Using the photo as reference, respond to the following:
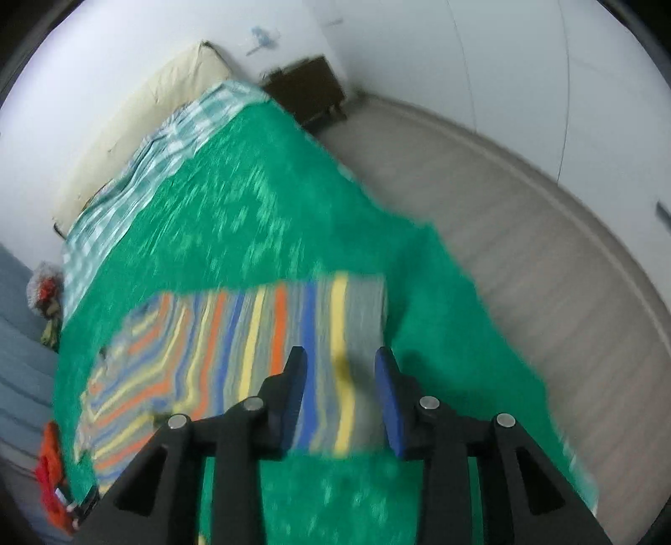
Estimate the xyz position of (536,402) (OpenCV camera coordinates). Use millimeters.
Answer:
(111, 65, 100)

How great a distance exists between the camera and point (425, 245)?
0.568ft

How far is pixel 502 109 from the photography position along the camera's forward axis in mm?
561

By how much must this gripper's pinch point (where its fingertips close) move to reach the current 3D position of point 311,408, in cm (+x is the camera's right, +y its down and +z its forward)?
(-1.7, 3.6, 1.0)

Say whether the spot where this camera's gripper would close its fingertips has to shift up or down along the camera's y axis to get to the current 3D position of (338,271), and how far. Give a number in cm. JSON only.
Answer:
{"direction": "up", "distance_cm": 4.6}

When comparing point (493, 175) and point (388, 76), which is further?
point (388, 76)

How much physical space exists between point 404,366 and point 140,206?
3.858 ft

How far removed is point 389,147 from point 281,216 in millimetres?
1055

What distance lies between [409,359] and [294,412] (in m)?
0.073

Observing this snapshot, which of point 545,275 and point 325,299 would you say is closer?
point 325,299

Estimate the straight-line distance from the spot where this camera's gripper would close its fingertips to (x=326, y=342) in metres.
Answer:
0.024

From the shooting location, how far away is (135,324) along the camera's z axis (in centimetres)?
30.7

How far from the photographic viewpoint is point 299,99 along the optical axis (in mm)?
1134

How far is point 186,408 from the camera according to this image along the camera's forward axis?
188 mm

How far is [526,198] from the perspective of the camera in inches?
25.66

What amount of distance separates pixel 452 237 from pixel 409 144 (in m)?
0.574

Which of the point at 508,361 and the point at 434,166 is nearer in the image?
the point at 508,361

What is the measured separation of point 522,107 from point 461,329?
0.815 m

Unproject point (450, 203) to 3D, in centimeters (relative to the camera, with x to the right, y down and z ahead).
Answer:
(38.0, -27.7, 78.3)

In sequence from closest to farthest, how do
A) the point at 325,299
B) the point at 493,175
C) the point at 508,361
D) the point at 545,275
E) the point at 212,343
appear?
the point at 508,361
the point at 325,299
the point at 212,343
the point at 545,275
the point at 493,175

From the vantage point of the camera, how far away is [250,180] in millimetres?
316

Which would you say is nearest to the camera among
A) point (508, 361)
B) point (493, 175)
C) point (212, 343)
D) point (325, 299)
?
point (508, 361)

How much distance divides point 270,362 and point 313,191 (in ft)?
0.514

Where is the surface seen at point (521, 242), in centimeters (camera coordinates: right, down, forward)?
(54.0, -12.6, 61.1)

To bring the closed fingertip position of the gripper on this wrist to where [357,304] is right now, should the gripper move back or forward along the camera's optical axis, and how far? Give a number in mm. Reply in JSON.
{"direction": "forward", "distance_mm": 24}

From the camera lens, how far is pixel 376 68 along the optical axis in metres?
1.018

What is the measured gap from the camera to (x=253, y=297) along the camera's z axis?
0.654 ft
